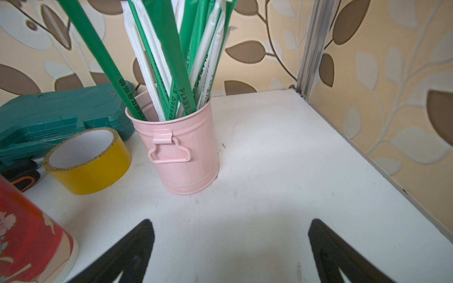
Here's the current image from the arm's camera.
How far is the fingertip position from the green straw at (125, 95)?
1) 0.28 metres
2) 0.14 metres
2) 0.14 metres
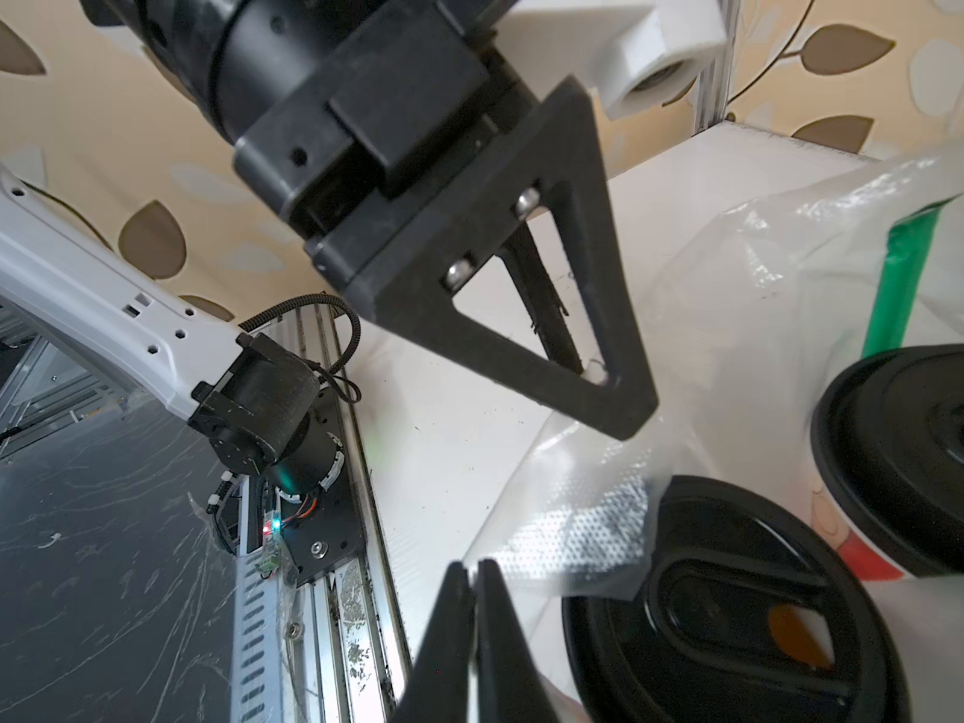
How far is the fingertip position from the black lid at (923, 435)?
1) 0.10 metres
2) 0.15 metres
2) 0.15 metres
